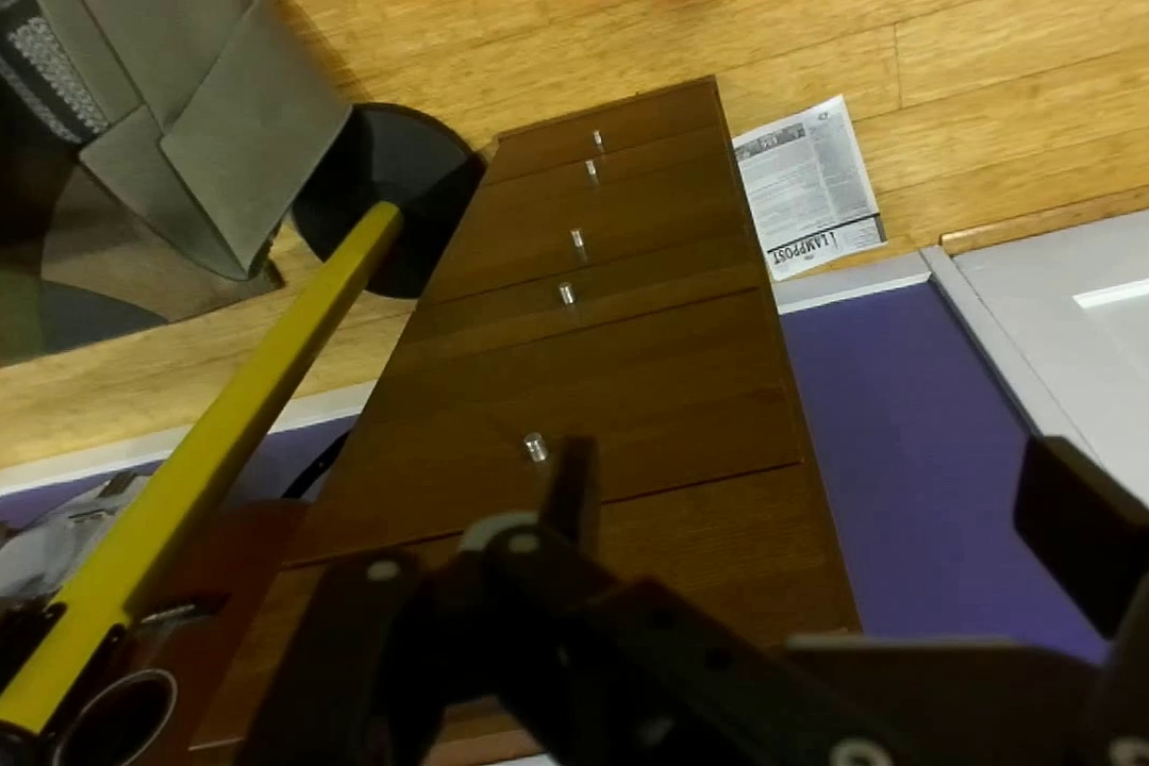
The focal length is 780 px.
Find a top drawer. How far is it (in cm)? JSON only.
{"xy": [664, 113], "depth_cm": 109.4}
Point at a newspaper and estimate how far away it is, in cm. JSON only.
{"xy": [805, 179], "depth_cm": 128.8}
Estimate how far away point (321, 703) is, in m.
0.085
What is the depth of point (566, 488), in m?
0.136
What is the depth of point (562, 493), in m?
0.135
